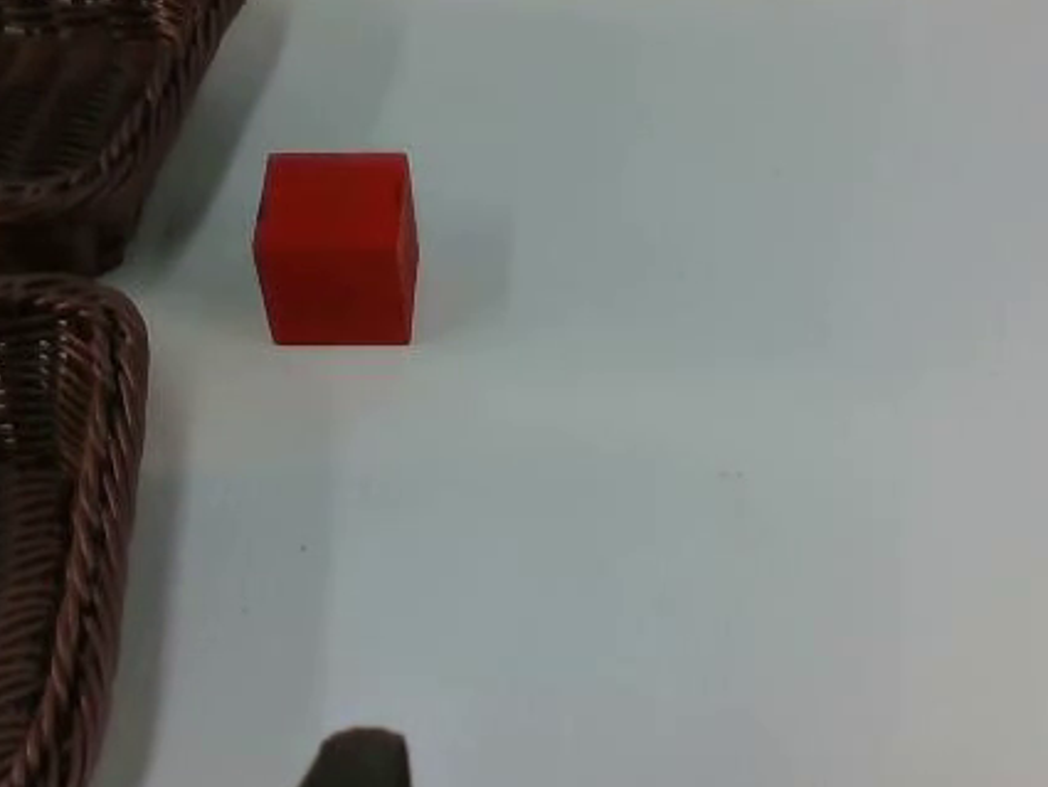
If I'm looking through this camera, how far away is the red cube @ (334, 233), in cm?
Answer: 49.8
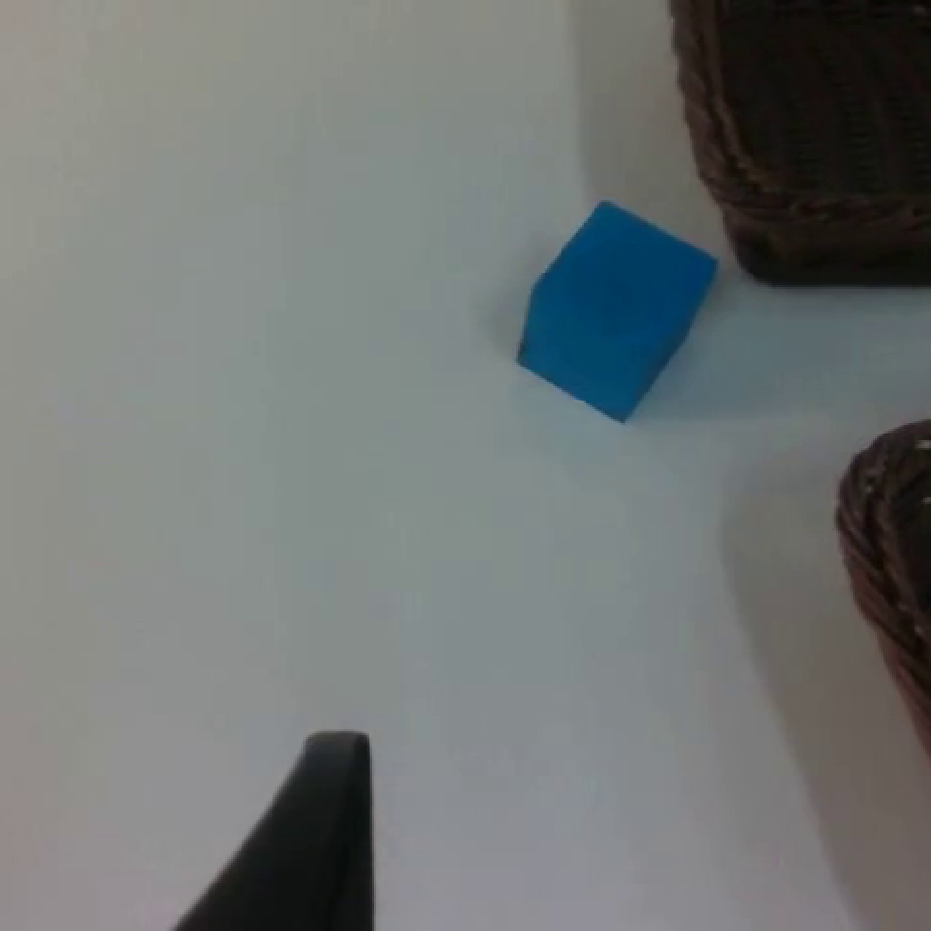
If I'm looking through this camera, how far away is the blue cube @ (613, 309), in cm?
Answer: 41.7
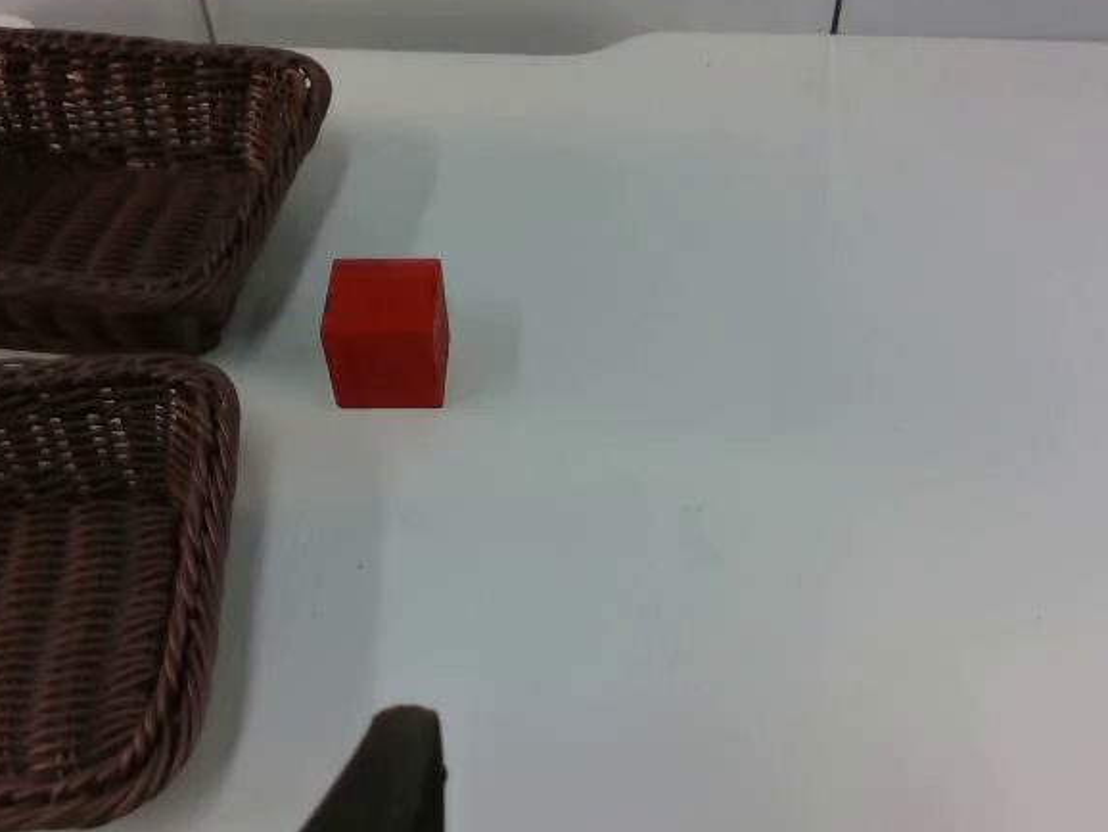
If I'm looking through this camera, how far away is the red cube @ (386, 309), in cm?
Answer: 50.2
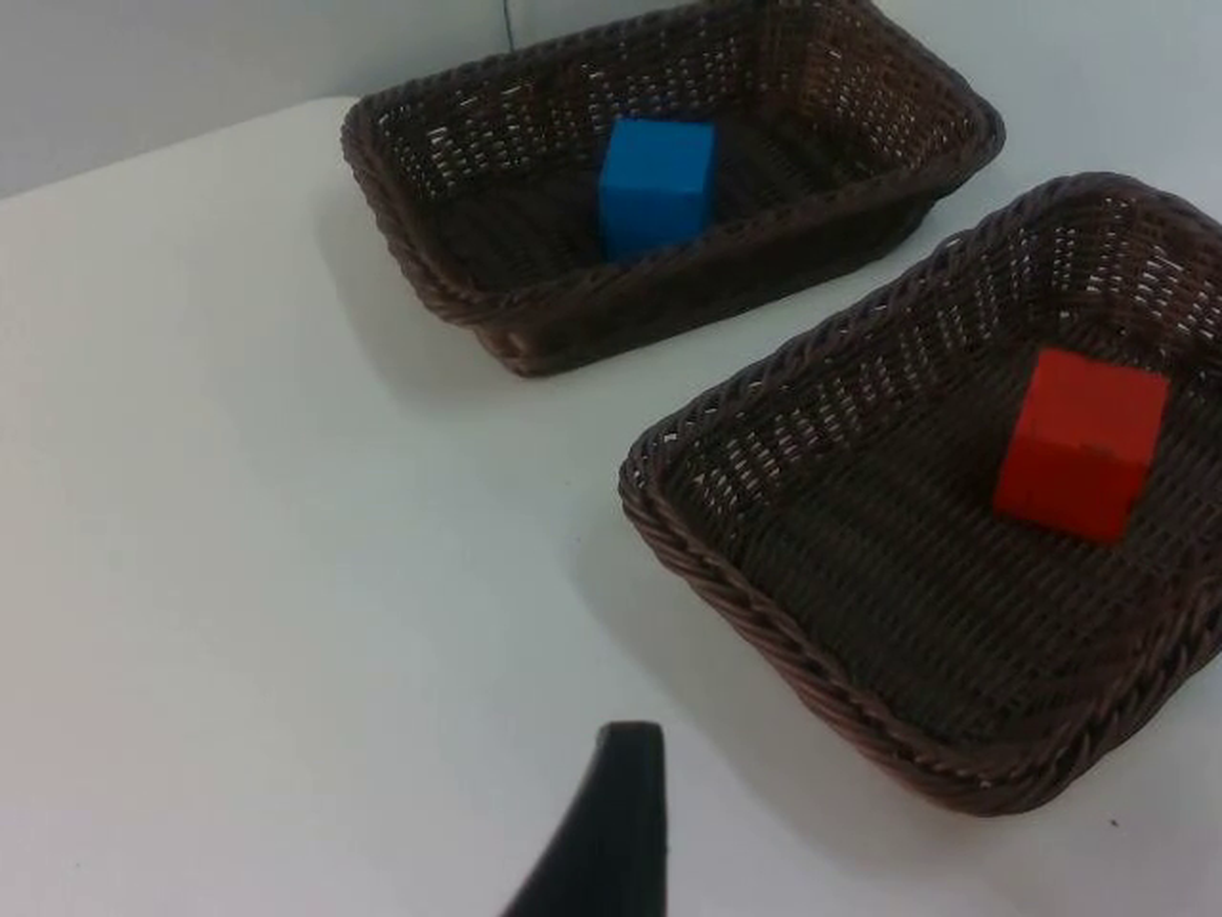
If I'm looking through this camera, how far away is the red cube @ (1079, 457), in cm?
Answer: 44.0
